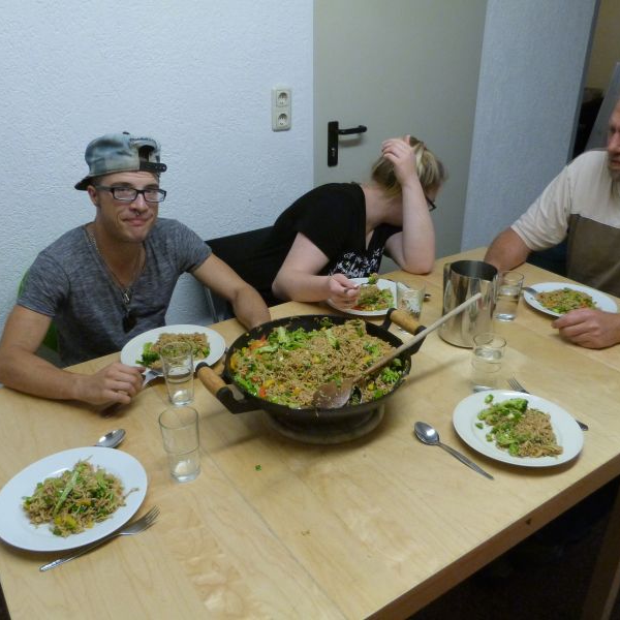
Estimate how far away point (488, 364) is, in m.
1.29
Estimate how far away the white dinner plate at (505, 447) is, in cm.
118.5
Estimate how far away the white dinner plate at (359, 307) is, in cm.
170.2
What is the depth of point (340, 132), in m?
2.28
